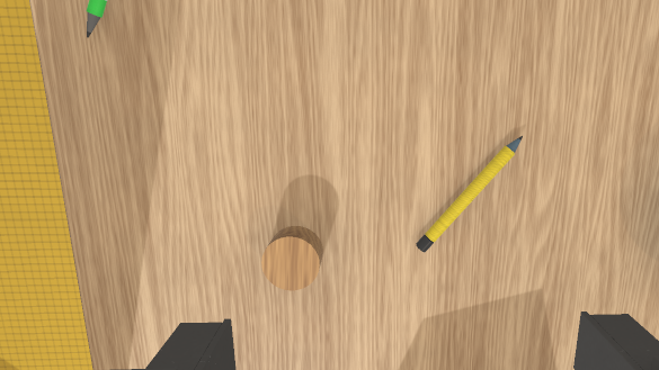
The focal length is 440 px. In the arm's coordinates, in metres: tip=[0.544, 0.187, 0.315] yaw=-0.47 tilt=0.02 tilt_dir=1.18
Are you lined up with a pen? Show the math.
Pen: at (468, 195)
Where the gripper would land: (379, 170)
Error right in the image ≈ 0.069 m
Error up in the image ≈ -0.018 m
Image right, in the arm's axes = (cos(yaw), sin(yaw)) = (cos(-0.47), sin(-0.47)) = (0.892, -0.453)
Image up, in the arm's axes = (-sin(yaw), cos(yaw)) = (0.453, 0.892)
Move = error right × image right + error up × image up = 0.069 × (0.892, -0.453) + (-0.018) × (0.453, 0.892) = (0.053, -0.047) m
Target = tip + move = (0.544, 0.187) + (0.053, -0.047) = (0.597, 0.140) m
Distance to move = √(0.053² + (-0.047)²) = 0.071 m
Lined up (within 0.02 m)? 0.071 ≥ 0.02, so no
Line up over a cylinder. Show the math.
Cylinder: at (293, 258)
Where the gripper would land: (379, 170)
Error right in the image ≈ -0.064 m
Error up in the image ≈ -0.061 m
Image right, in the arm's axes = (cos(yaw), sin(yaw)) = (cos(-0.47), sin(-0.47)) = (0.892, -0.453)
Image up, in the arm's axes = (-sin(yaw), cos(yaw)) = (0.453, 0.892)
Move = error right × image right + error up × image up = -0.064 × (0.892, -0.453) + (-0.061) × (0.453, 0.892) = (-0.085, -0.025) m
Target = tip + move = (0.544, 0.187) + (-0.085, -0.025) = (0.459, 0.162) m
Distance to move = √((-0.085)² + (-0.025)²) = 0.089 m
Lined up to begin with (within 0.02 m)? 0.089 ≥ 0.02, so no
